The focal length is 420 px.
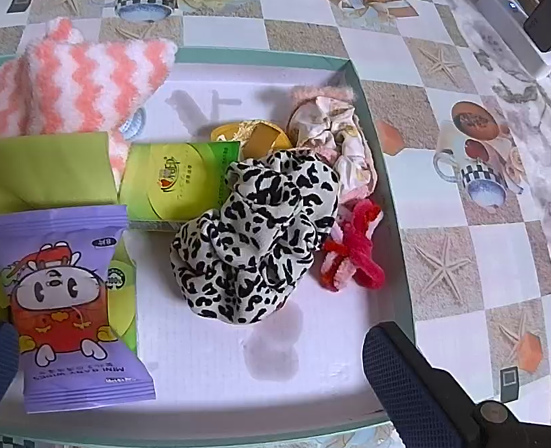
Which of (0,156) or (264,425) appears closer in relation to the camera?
(0,156)

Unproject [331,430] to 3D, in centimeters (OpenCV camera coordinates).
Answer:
(3.2, 10.0, 18.5)

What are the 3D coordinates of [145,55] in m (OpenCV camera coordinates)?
(-0.059, -0.080, 0.176)

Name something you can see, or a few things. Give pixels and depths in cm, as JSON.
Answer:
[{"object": "red fuzzy bow", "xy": [354, 257], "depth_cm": 22.4}, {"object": "purple wipes packet", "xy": [72, 312], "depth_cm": 13.7}, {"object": "pale floral scrunchie", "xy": [341, 129], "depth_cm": 24.1}, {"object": "shallow teal-rimmed tray", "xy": [310, 332], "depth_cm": 22.5}, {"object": "leopard scrunchie", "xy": [254, 237], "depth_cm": 17.3}, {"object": "green packet", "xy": [180, 184], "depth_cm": 20.3}]

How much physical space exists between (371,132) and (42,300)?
8.22 inches

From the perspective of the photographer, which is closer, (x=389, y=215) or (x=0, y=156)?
(x=0, y=156)

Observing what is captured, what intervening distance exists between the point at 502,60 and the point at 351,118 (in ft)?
0.873

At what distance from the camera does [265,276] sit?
0.186 m

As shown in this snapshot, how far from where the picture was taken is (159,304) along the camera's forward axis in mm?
211

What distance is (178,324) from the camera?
0.690 feet

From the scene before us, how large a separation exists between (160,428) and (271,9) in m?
0.318

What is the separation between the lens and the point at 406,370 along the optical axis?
91 mm

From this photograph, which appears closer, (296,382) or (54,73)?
(54,73)

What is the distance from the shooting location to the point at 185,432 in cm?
19.1

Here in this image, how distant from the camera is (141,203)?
0.202 metres

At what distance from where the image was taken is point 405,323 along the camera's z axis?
21.8 cm

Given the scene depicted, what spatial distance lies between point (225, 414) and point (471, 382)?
0.162 m

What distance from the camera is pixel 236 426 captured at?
198mm
